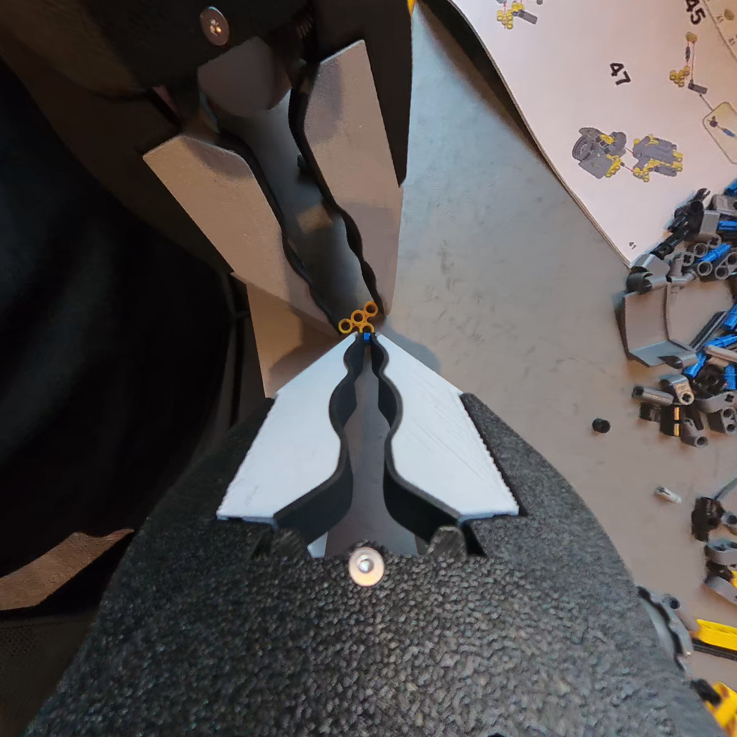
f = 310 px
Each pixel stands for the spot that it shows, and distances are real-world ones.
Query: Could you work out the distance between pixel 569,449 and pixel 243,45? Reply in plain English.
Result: The distance is about 21.9 cm.
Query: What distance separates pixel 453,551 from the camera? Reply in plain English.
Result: It's 5.7 cm away.
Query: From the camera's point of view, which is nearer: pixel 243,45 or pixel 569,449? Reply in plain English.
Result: pixel 243,45
